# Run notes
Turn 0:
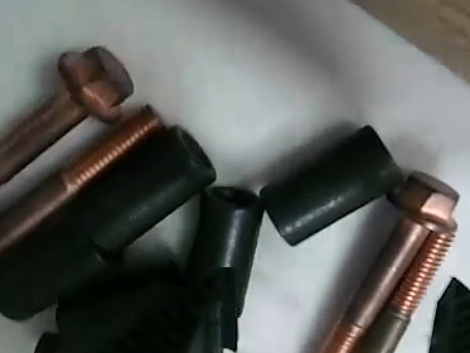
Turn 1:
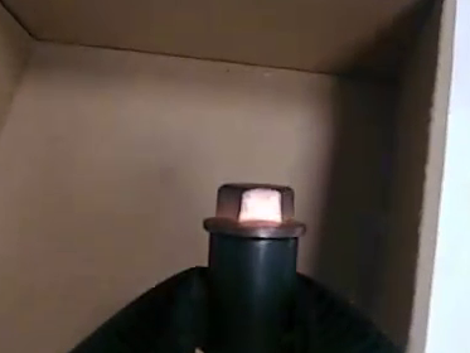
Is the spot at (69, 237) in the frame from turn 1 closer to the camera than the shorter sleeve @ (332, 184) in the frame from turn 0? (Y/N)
N
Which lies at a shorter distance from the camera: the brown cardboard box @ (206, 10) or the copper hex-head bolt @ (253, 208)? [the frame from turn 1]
copper hex-head bolt
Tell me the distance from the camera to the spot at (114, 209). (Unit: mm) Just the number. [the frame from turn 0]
142
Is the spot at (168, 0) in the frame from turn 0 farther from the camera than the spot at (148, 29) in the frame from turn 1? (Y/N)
N
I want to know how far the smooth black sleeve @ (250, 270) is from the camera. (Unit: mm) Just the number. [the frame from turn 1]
122
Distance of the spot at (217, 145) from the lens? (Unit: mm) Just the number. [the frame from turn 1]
204
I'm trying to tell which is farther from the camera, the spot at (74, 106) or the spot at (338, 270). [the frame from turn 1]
spot at (74, 106)
